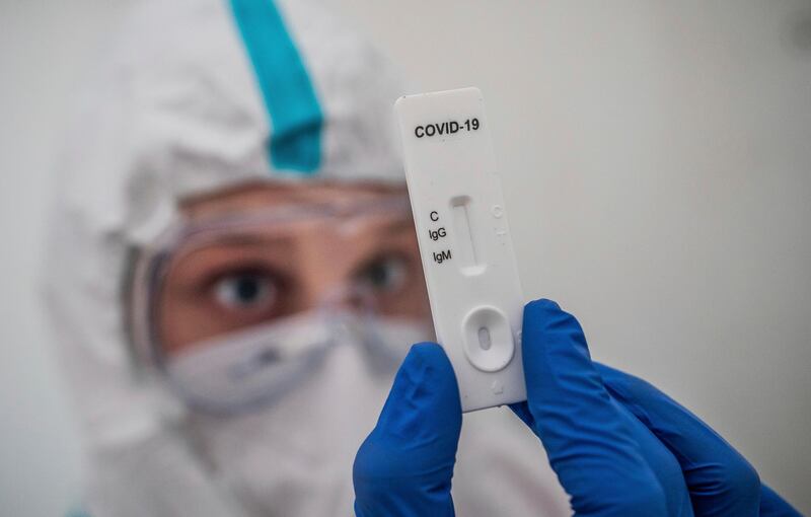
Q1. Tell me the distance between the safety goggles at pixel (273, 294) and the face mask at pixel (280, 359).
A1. 3.1 cm

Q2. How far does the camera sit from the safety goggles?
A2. 44.5 cm

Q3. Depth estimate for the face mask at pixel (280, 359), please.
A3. 44.0 cm

